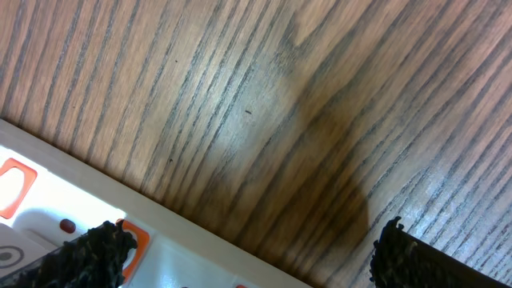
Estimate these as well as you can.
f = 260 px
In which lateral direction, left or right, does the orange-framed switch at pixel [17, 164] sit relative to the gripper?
Left for the orange-framed switch at pixel [17, 164].
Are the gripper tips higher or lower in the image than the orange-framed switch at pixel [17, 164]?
In the image, the gripper tips appear lower than the orange-framed switch at pixel [17, 164].
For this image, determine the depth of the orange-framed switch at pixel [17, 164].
Looks like 0.109 m.
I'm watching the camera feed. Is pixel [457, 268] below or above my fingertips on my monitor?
Pixel [457, 268] appears below the fingertips in the picture.
